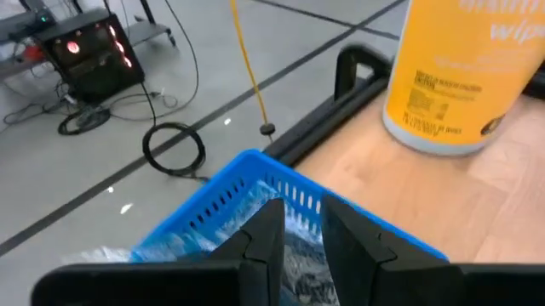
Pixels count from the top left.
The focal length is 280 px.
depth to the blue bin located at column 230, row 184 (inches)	7.8
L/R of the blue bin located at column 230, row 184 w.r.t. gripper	left
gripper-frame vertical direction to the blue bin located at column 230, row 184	down
